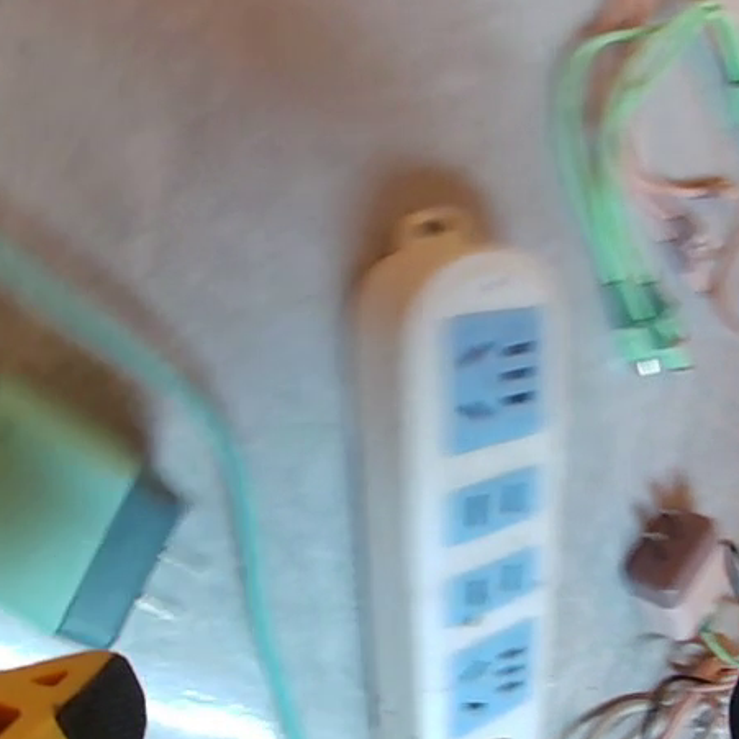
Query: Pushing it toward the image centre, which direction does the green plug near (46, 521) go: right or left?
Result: Right.
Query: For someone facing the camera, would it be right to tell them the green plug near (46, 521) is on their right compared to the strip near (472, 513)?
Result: Yes.
